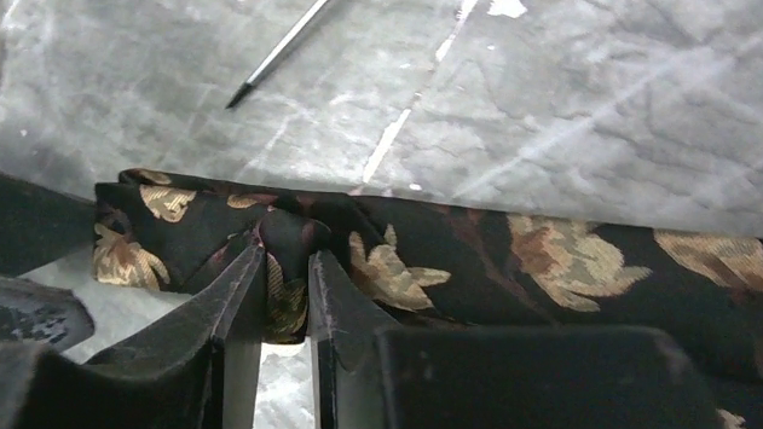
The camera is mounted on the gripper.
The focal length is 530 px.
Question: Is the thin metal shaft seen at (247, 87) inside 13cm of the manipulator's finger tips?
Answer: yes

